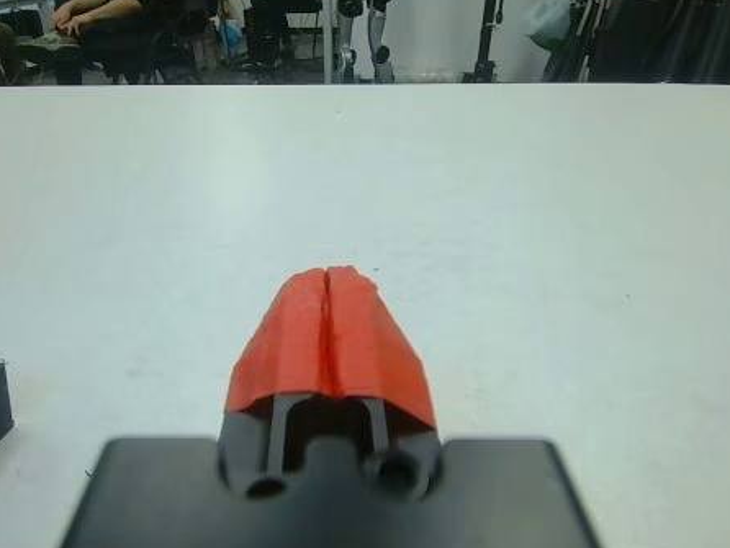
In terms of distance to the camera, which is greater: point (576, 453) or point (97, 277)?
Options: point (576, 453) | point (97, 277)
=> point (97, 277)
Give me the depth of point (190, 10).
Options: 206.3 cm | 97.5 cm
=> 206.3 cm
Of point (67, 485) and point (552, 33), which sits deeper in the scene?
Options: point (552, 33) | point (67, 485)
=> point (552, 33)
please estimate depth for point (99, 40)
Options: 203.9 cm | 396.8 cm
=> 203.9 cm
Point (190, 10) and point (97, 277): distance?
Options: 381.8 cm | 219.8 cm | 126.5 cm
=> 219.8 cm
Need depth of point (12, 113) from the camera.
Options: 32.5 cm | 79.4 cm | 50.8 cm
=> 50.8 cm
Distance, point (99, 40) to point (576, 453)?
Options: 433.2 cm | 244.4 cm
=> 244.4 cm
